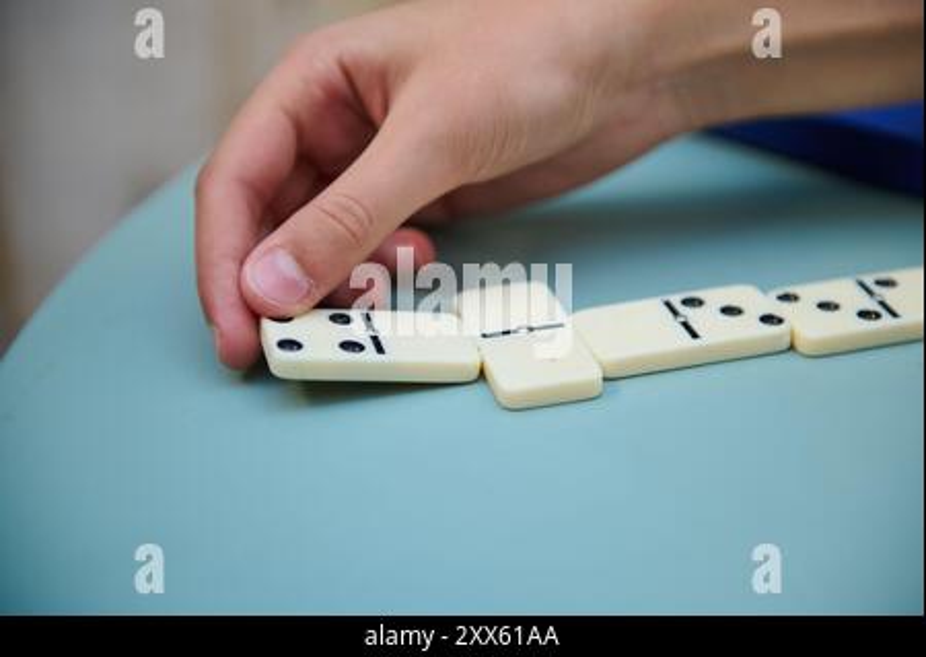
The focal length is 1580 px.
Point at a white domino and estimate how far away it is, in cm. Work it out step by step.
Position in the image: (371, 347)
Opposite edges: (262, 340), (478, 351)
Apparent span = √((478 - 262)² + (351 - 340)²) = 216 px
Real span ≈ 4.6 cm
Depth = focal length · real span / apparent span = 1580 · 4.6 / 216 = 33.6 cm
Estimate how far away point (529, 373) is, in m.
0.33
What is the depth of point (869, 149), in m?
0.43
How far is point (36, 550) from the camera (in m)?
0.29
